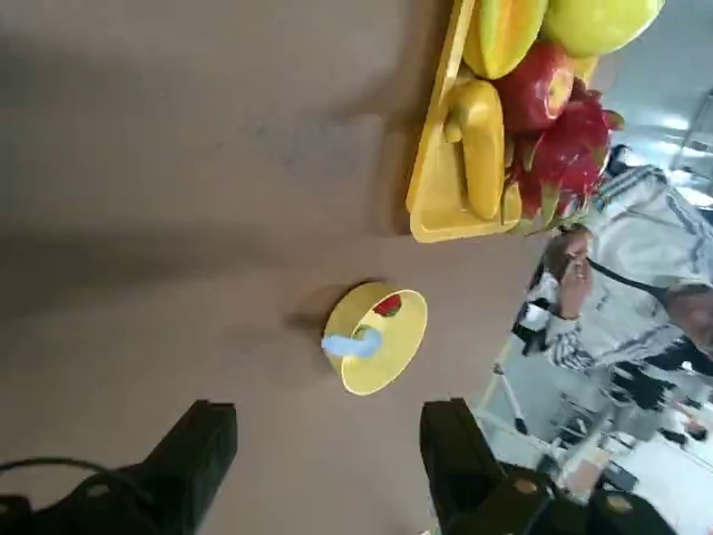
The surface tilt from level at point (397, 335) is 53 degrees.
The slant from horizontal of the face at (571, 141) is 65 degrees.
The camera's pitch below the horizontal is 41 degrees.
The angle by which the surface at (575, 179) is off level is 36 degrees.
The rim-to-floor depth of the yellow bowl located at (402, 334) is 4.3 cm.
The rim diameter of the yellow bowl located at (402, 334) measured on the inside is 10.9 cm.
